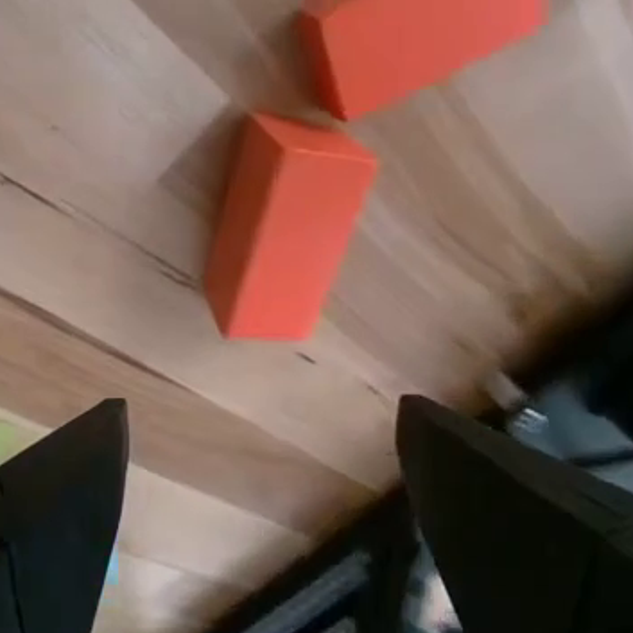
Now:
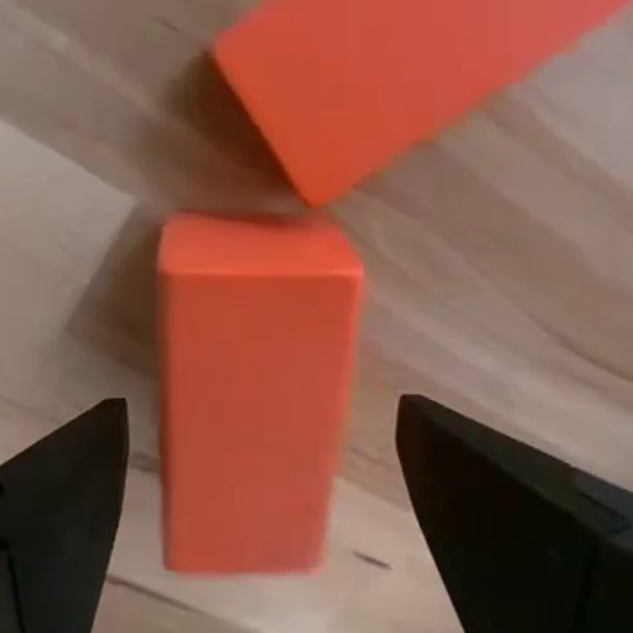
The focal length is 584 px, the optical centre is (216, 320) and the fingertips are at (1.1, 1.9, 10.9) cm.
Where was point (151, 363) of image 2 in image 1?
[211, 210]
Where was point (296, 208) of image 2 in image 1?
[321, 122]
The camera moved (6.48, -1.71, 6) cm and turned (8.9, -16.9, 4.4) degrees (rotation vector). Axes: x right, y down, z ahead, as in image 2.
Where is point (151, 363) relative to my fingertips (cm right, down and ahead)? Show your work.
In image 1: (211, 210)
Lens distortion: small
With the camera's turn undone = (211, 210) rotated by (-8.9, 16.9, -4.4) degrees = (381, 294)
Parallax in x = 381 - 151 = 230 px
Pixels from centre = 381 - 216 = 165 px
Depth = (focal length · move right - pixels from centre · move ahead) / parallax = (584 · 6.48 - 165 · 6) / 230 = (3784.32 - 990) / 230 = 2794.32 / 230 = 12.1 cm
Right of the camera = (x - centre x) · depth / focal length = (151 - 216) · 12.1 / 584 = -1.3 cm
Down from the camera = (y - centre y) · depth / focal length = (363 - 320) · 12.1 / 584 = 0.9 cm
Offset = (right, down, depth) - fingertips = (-1.3, 0.9, 12.1) - (1.1, 1.9, 10.9) = (-2.4, -1.0, 1.2) cm
Is that point where the fingertips would close? maybe
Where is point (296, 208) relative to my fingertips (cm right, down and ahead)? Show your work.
In image 1: (321, 122)
Lens distortion: small
With the camera's turn undone = (321, 122) rotated by (-8.9, 16.9, -4.4) degrees = (492, 191)
Parallax in x = 492 - 296 = 196 px
Pixels from centre = 492 - 216 = 276 px
Depth = (focal length · move right - pixels from centre · move ahead) / parallax = (584 · 6.48 - 276 · 6) / 196 = (3784.32 - 1656) / 196 = 2128.32 / 196 = 10.9 cm
Right of the camera = (x - centre x) · depth / focal length = (296 - 216) · 10.9 / 584 = 1.5 cm
Down from the camera = (y - centre y) · depth / focal length = (208 - 320) · 10.9 / 584 = -2.1 cm
Offset = (right, down, depth) - fingertips = (1.5, -2.1, 10.9) - (1.1, 1.9, 10.9) = (0.4, -4.0, 0.0) cm
Is that point where the fingertips would close? no
